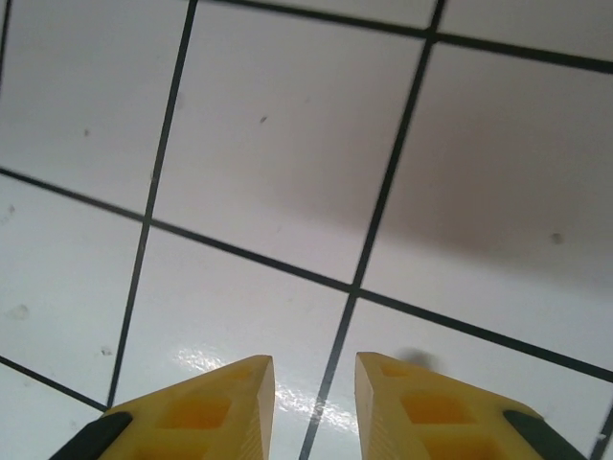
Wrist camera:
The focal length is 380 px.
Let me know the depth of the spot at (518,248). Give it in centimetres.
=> Close to 13.6 centimetres.
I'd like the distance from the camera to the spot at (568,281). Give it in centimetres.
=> Somewhere near 13.3 centimetres.
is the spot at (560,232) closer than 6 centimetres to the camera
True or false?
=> false
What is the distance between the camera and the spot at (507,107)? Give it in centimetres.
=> The spot at (507,107) sits about 13.3 centimetres away.
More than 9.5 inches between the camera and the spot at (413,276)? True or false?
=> false
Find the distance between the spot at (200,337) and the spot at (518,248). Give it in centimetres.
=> Close to 13.7 centimetres.
